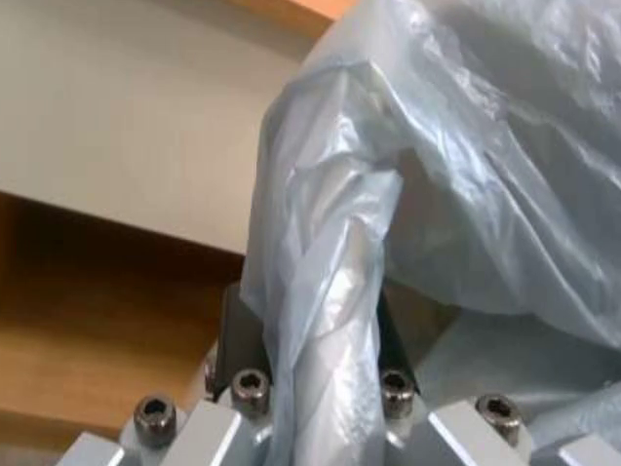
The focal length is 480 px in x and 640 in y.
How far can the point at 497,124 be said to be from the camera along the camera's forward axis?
151 millimetres

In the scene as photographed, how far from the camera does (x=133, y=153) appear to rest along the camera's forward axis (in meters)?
0.324

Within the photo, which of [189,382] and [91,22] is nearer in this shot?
[91,22]

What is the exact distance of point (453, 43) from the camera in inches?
5.76

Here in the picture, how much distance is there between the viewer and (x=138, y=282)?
0.606 metres

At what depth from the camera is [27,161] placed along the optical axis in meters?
0.309

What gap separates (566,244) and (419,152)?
0.190 ft

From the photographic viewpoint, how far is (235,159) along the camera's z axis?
34.5 cm

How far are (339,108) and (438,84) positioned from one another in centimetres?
3.2

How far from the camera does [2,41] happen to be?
268 mm

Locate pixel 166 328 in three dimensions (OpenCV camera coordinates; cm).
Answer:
(-18.1, 9.0, 58.0)

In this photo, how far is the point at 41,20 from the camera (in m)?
0.268

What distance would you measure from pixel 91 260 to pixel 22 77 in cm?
34.0

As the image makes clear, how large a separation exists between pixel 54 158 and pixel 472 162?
0.278 m

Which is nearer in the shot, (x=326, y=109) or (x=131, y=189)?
(x=326, y=109)

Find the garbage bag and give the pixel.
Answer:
(524, 155)

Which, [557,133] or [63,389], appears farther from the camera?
[63,389]

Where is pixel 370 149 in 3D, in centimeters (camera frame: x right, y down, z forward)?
(1.6, -1.7, 13.3)
